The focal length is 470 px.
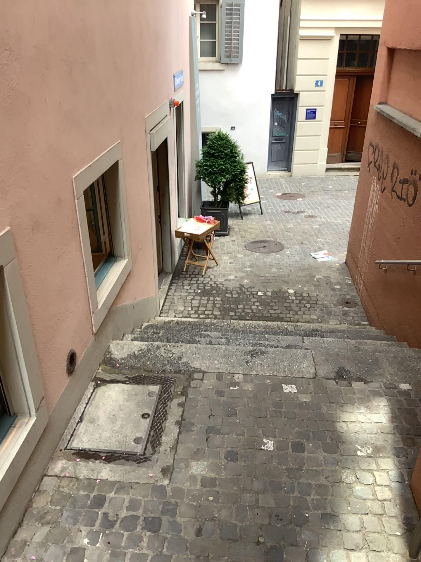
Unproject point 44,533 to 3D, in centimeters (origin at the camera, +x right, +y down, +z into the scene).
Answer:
(-85, 133, 240)

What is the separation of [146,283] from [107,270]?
2.94 ft

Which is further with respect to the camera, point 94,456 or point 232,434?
point 232,434

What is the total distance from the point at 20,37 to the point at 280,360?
112 inches

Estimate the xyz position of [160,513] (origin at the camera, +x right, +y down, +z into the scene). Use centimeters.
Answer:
(-27, 129, 252)

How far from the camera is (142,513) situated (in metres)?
2.52

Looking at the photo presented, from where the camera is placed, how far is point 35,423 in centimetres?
264

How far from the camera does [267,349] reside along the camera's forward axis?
13.1 ft

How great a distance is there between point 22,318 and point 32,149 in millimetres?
875

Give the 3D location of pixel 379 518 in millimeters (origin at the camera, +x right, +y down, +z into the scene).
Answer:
(905, 1296, 2494)

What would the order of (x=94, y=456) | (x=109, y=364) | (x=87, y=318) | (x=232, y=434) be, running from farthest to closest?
1. (x=109, y=364)
2. (x=87, y=318)
3. (x=232, y=434)
4. (x=94, y=456)

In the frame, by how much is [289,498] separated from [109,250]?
2441mm

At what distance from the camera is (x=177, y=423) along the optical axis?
10.4 ft

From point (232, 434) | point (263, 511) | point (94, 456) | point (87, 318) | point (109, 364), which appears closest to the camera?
point (263, 511)

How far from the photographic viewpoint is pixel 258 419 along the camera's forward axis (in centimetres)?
320

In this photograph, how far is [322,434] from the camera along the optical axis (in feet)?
10.0

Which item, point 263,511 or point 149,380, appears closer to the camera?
point 263,511

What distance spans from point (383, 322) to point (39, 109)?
10.9ft

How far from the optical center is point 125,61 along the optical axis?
13.6 ft

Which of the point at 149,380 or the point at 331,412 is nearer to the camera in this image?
the point at 331,412

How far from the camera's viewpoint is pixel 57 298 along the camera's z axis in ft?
9.36

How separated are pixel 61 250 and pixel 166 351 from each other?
1457 mm

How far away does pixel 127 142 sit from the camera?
430cm
